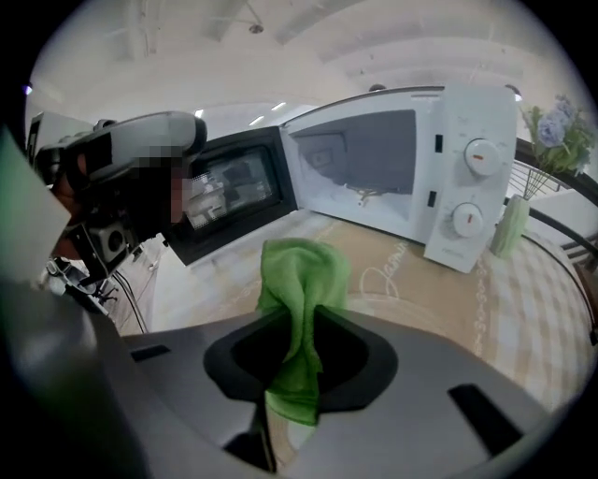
Question: how far away is the cloth seen at x=302, y=280 from the camera in this shot
I need it in millimeters.
Answer: about 111 mm

Question: Depth reading at the point at x=304, y=216? I need it in millimeters.
Answer: about 413 mm

Question: Need to know the nearer one: the point at x=234, y=222 or the point at x=220, y=283.
Answer: the point at x=220, y=283

